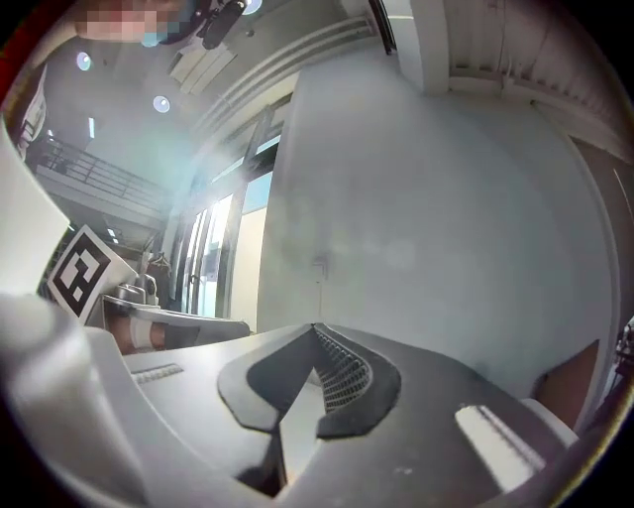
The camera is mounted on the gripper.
Q1. Where along the depth axis is pixel column 383, row 282, counting from the camera? I need it in centimeters.
A1. roughly 55.6 centimeters

Q2. Measure how far pixel column 431, row 239 and pixel column 358, row 133 are from each other. I need it in centimeters.
A2. roughly 74.7 centimeters

Q3. whether pixel column 358, row 133 is farther from the viewer than pixel column 381, row 251
True or false?
A3. true

Q4. I'd like the distance from the camera to pixel column 391, row 244. I need it in centimeters.
A4. roughly 57.0 centimeters

